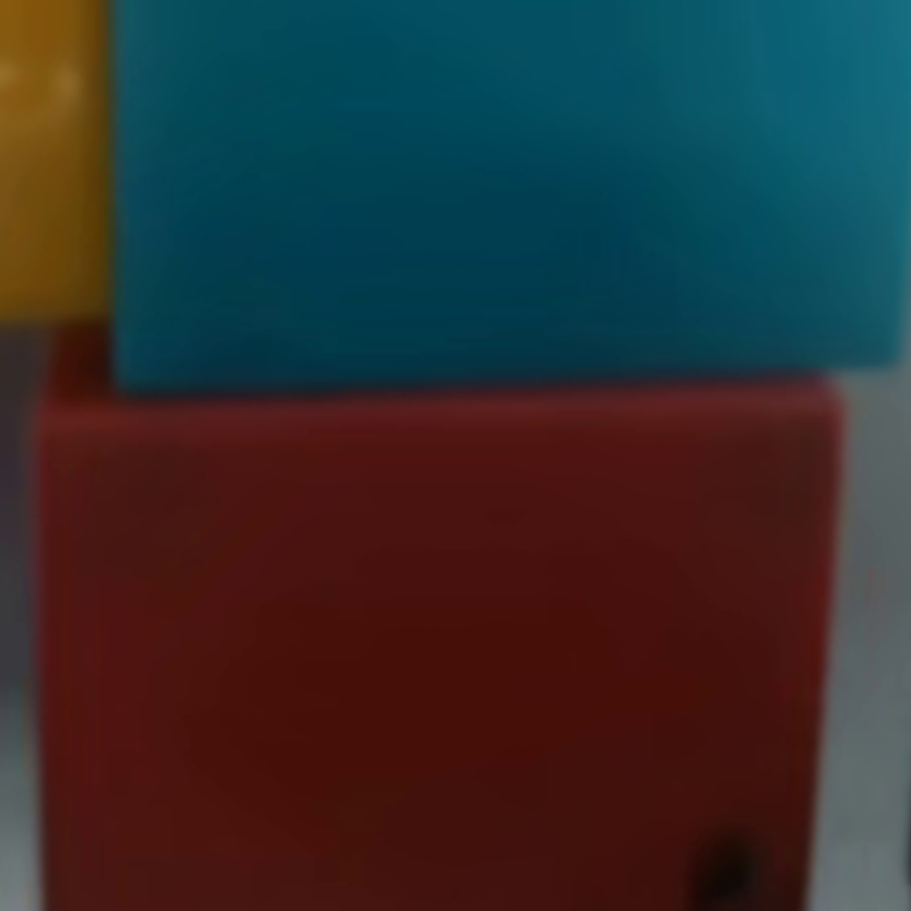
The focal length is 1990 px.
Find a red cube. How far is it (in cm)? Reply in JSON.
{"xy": [427, 676], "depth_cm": 10.2}
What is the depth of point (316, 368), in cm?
9.8
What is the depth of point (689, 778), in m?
0.10
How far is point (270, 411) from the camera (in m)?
0.10
